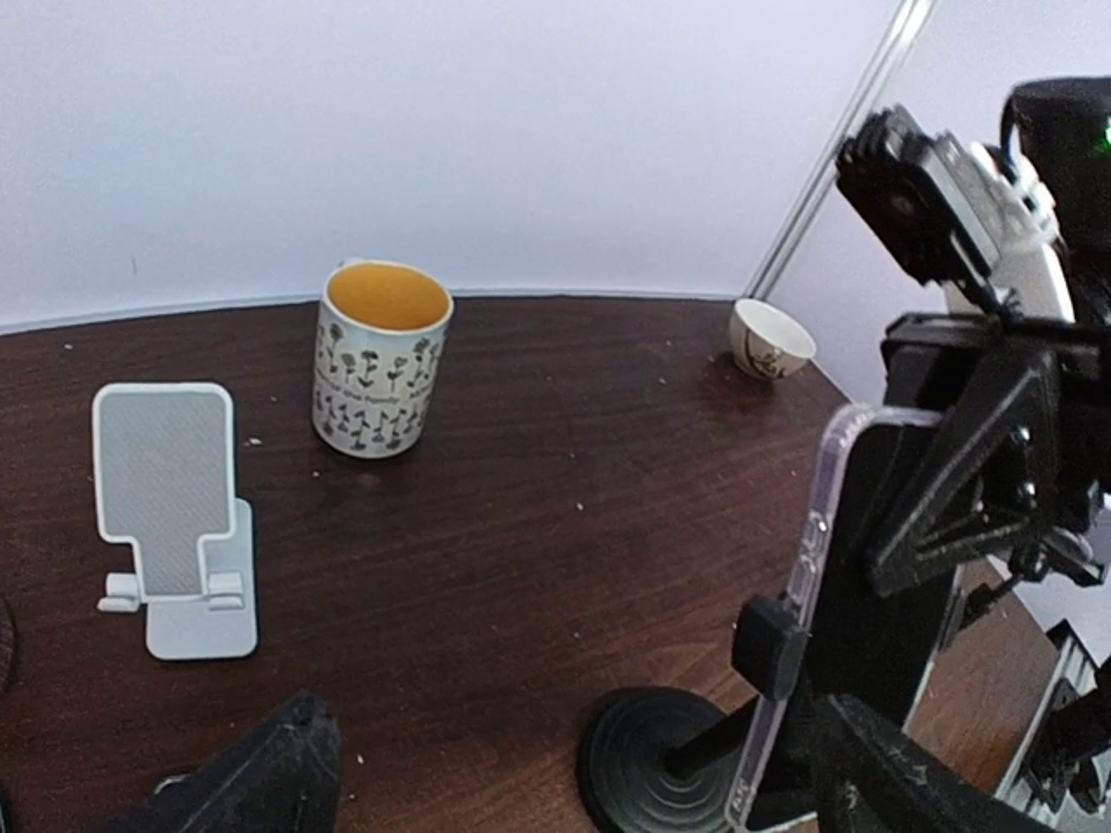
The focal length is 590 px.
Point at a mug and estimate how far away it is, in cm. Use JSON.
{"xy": [391, 356], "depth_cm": 34.6}
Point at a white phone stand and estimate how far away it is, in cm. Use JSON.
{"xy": [164, 438], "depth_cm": 20.9}
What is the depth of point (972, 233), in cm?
12.8
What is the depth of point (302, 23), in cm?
35.9
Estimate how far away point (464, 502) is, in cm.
41.7
